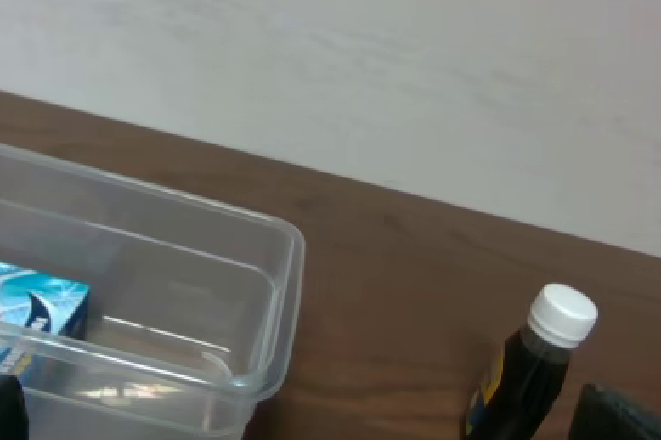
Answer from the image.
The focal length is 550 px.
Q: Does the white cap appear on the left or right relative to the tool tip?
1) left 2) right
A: 2
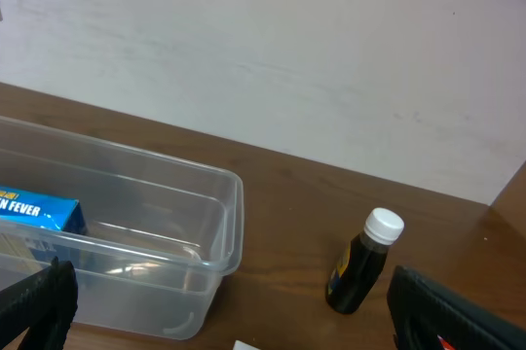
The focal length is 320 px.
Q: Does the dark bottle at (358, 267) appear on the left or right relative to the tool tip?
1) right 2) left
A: 1
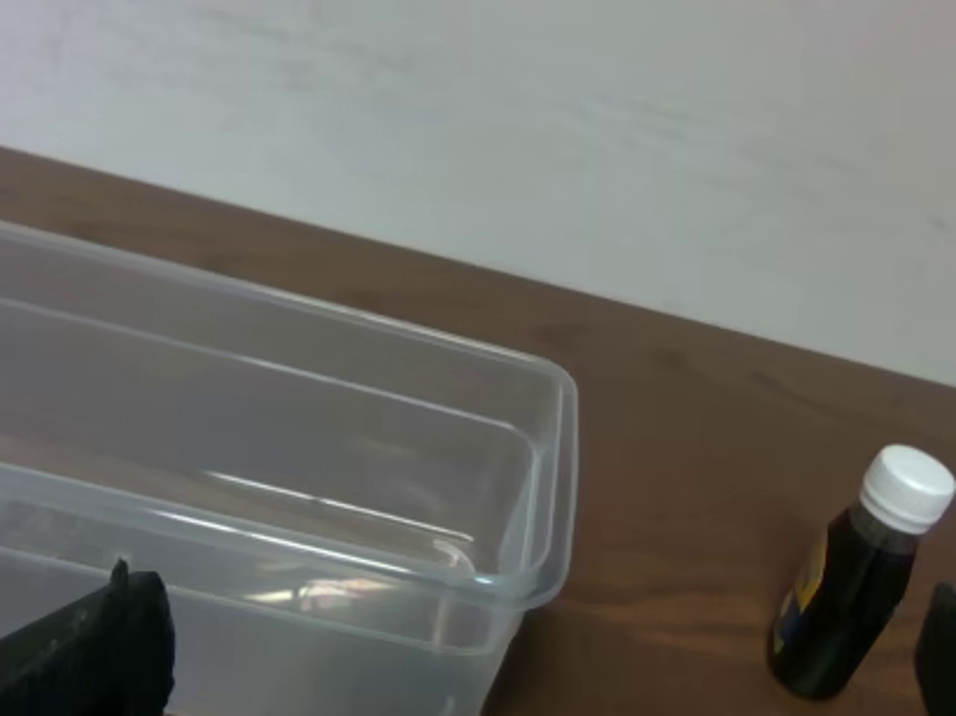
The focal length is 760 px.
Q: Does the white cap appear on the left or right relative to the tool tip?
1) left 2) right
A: 2
